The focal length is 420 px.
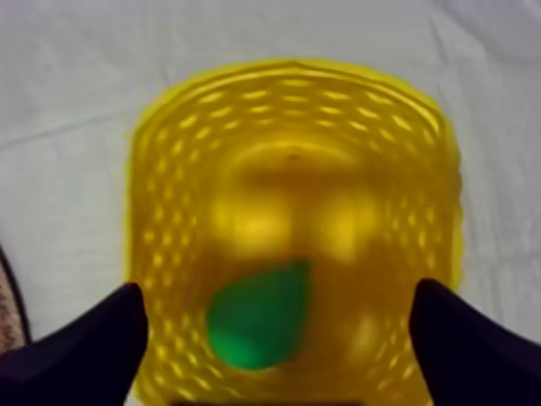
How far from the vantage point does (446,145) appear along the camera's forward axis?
209mm

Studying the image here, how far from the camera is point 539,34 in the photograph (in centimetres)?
30.5

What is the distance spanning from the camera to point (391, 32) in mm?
314

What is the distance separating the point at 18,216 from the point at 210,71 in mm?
234

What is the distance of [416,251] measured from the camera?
0.828ft

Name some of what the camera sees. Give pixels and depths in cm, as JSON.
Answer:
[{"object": "pear", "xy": [260, 315], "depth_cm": 24.2}, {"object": "yellow basket", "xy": [288, 85], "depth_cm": 23.2}]

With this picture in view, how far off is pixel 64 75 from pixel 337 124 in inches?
9.67

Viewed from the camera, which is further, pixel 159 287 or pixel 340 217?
pixel 340 217

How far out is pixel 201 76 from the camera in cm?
21.4

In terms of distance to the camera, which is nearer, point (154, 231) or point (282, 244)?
point (154, 231)

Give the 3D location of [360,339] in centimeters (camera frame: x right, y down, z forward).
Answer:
(6.4, 9.8, 28.6)

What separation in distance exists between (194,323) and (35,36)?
1.019ft

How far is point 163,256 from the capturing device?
24.9 cm

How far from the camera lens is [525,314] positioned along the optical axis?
28.4 cm

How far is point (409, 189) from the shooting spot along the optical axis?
0.846 ft

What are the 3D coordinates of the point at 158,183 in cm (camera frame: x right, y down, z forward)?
(-6.6, -1.2, 24.0)

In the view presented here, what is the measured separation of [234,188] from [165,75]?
113 millimetres

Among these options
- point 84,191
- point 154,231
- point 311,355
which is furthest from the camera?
point 84,191
